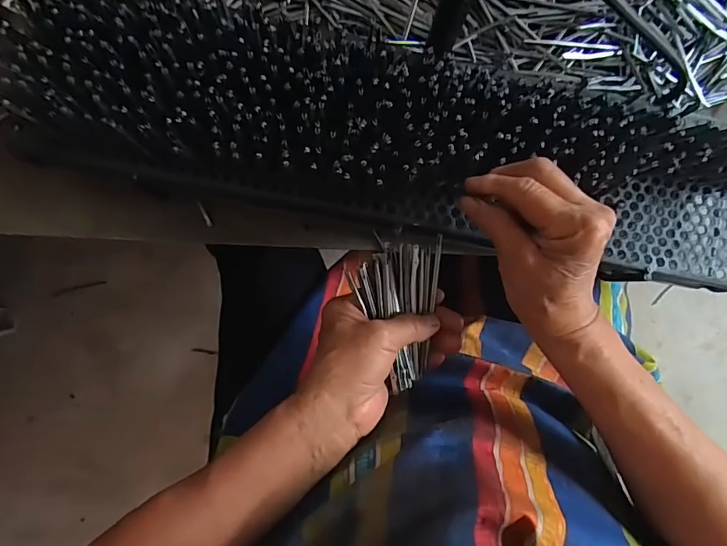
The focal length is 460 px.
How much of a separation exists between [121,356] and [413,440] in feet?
2.649

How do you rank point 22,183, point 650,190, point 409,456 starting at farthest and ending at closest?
point 22,183, point 650,190, point 409,456

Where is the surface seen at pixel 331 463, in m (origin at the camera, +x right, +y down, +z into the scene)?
(-0.020, 0.127, 0.303)

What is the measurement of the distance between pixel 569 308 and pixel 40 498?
1.102 metres

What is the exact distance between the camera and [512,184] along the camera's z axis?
27.9 centimetres

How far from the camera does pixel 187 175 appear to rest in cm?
37.2

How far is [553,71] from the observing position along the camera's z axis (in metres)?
0.429

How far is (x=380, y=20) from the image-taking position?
43.6 cm

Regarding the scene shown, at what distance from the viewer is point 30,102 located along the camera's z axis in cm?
33.2

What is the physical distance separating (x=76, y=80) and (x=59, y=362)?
0.801 meters

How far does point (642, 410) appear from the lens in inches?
10.77

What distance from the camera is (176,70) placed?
327mm

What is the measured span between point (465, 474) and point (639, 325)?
0.907 meters

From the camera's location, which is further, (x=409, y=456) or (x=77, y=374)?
(x=77, y=374)

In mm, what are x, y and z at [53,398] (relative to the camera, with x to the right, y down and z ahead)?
(-614, 252, 951)

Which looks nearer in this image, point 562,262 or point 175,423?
point 562,262

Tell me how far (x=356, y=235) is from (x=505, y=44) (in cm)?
23.3

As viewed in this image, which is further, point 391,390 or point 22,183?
point 22,183

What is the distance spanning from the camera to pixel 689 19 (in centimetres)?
43.5

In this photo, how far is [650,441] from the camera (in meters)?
0.270

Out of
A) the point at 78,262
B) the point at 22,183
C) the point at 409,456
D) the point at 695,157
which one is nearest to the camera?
the point at 409,456

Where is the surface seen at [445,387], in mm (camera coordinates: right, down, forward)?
(74, 101, 399)

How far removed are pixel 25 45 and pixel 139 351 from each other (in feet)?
2.348
